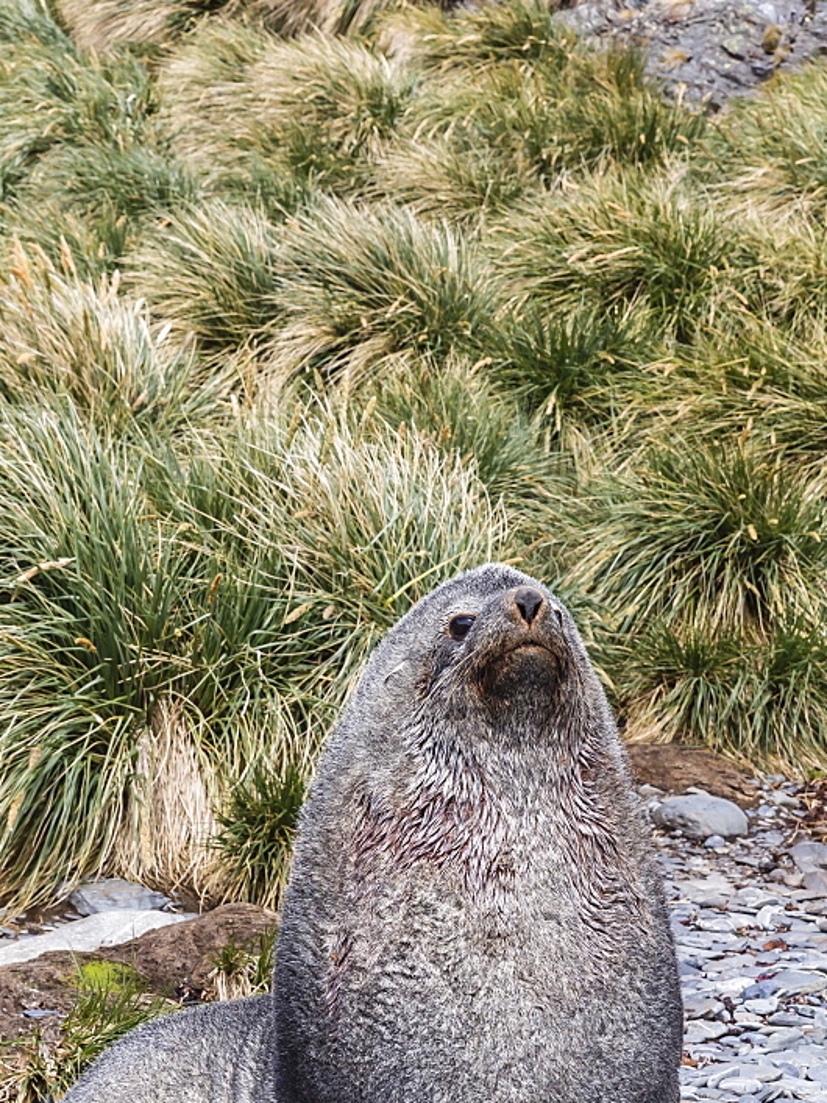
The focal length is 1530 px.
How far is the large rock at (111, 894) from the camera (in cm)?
496.5
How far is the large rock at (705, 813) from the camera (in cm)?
577.0
